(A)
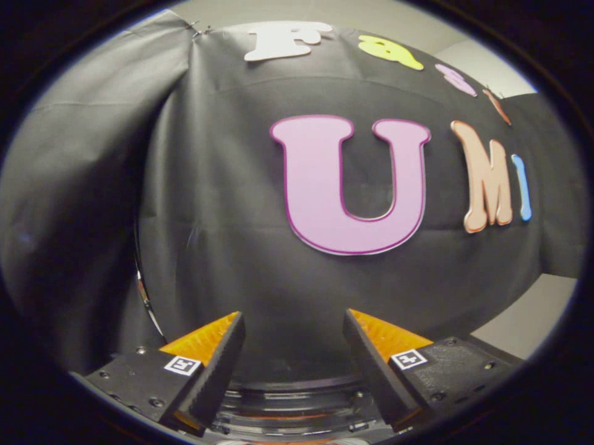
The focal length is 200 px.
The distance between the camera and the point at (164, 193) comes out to 27.8 centimeters.
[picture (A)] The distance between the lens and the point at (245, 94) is 35.1 centimeters.
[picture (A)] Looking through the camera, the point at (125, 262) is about 24.3 centimeters away.
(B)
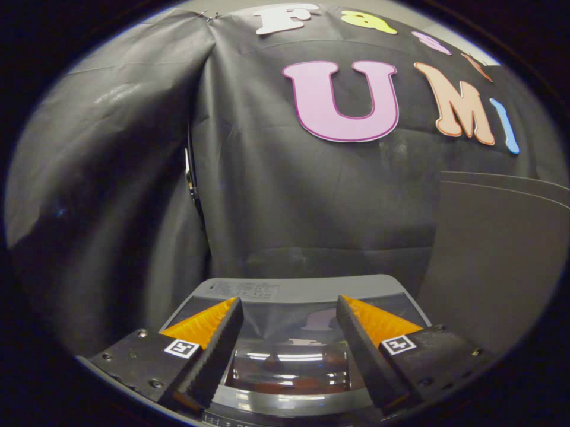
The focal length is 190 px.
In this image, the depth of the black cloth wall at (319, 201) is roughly 44.8 centimeters.
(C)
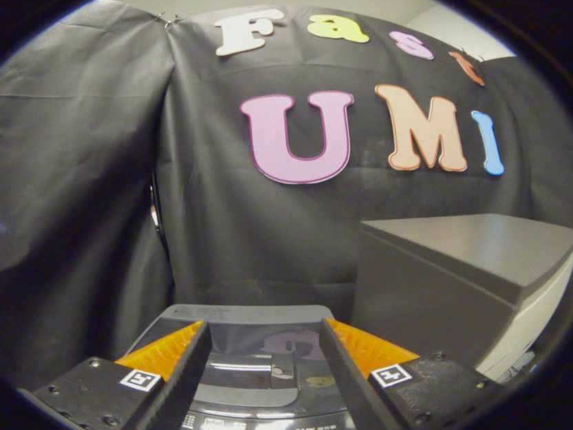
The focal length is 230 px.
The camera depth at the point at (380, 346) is 9.5 centimeters.
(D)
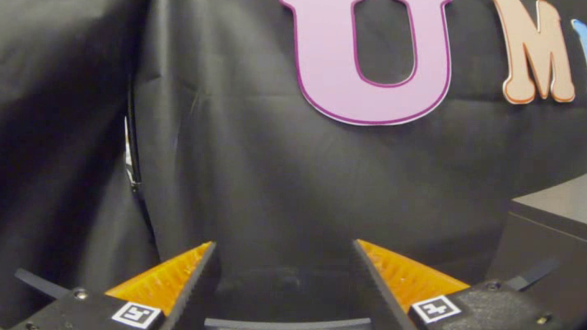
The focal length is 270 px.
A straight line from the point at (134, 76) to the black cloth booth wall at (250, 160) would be 24.3 centimeters long.
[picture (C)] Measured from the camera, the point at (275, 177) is 57.0 centimeters away.
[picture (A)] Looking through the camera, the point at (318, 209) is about 34.0 centimeters away.
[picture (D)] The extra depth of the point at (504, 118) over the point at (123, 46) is 6.7 centimeters.
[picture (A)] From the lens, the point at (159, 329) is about 26.0 centimeters away.
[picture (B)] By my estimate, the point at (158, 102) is 28.1 centimeters from the camera.
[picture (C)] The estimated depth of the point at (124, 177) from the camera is 42.4 centimeters.
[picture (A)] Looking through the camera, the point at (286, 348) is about 34.3 centimeters away.
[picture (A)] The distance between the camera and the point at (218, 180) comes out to 34.4 centimeters.
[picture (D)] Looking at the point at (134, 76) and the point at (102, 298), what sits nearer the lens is the point at (102, 298).
